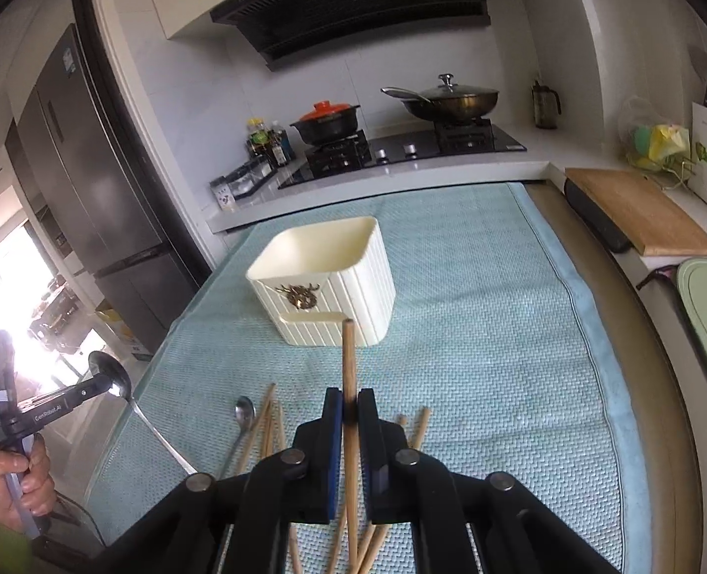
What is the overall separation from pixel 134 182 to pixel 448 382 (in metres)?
1.080

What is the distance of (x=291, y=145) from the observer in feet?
4.196

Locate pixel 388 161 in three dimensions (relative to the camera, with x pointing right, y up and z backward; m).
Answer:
(0.099, 0.362, -0.820)

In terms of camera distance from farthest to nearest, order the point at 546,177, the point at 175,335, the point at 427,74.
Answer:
the point at 427,74 → the point at 546,177 → the point at 175,335

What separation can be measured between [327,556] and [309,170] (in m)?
1.044

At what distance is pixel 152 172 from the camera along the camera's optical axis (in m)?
0.756

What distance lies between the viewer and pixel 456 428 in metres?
0.277

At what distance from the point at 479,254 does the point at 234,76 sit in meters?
1.311

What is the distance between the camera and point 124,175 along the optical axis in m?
0.782

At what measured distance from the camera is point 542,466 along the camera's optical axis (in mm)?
210

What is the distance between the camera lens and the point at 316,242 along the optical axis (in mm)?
455

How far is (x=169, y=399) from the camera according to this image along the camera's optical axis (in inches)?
16.49

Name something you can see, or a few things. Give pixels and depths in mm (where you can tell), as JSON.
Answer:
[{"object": "wooden cutting board", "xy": [641, 215]}, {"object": "cream utensil holder", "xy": [324, 280], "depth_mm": 337}]

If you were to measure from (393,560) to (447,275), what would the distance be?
1.308 feet

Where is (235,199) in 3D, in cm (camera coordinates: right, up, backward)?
(-41.2, 31.3, -98.9)

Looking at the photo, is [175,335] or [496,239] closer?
[496,239]

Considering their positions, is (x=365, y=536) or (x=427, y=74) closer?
(x=365, y=536)

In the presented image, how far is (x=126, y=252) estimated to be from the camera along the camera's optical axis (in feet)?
3.425
